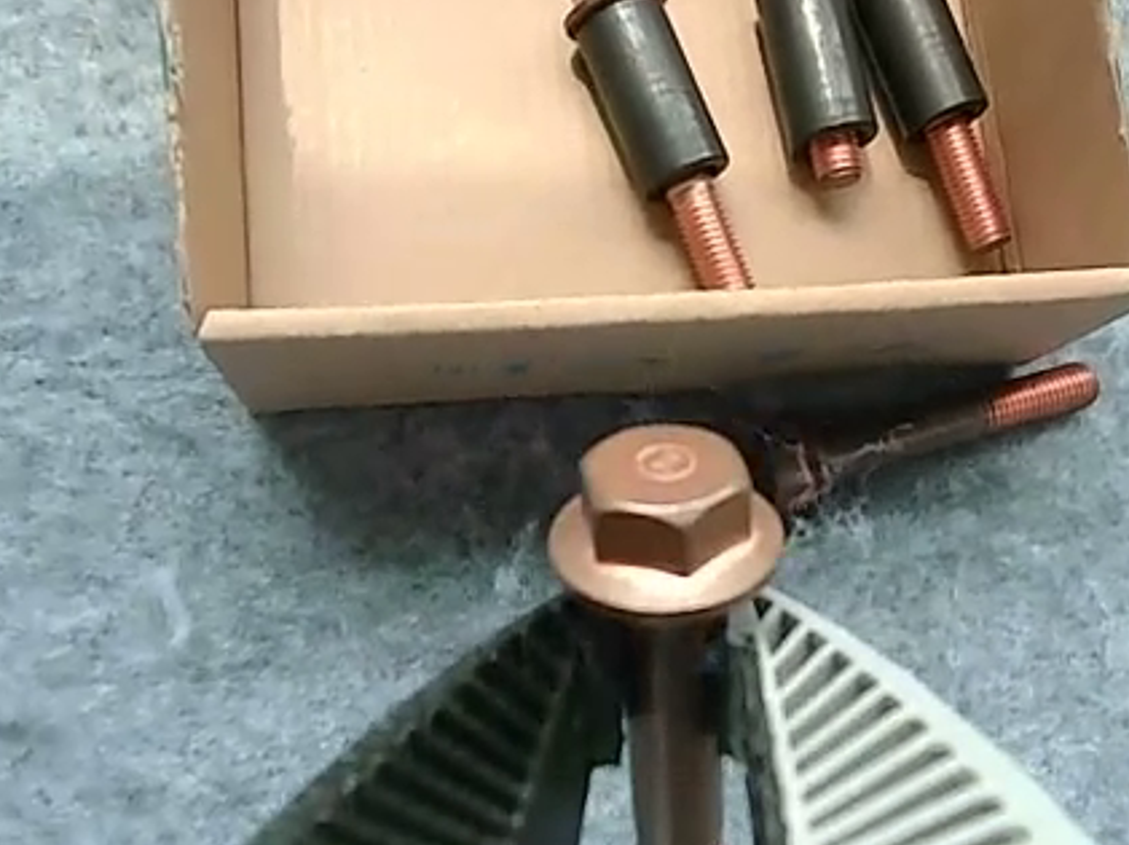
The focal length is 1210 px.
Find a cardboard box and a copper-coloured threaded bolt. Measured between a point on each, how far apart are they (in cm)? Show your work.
Cardboard box: at (417, 226), depth ≈ 22.6 cm
Copper-coloured threaded bolt: at (958, 159), depth ≈ 24.2 cm
Offset across the image ≈ 10.6 cm
Depth offset = 24.2 - 22.6 = 1.6 cm
Total distance = sqrt(offset across the image^2 + depth offset^2) = sqrt(10.6^2 + 1.6^2) = 10.7 cm
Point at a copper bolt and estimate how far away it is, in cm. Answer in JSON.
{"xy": [1047, 395], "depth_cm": 24.2}
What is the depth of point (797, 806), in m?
0.10
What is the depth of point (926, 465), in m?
0.24
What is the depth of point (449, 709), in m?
0.11
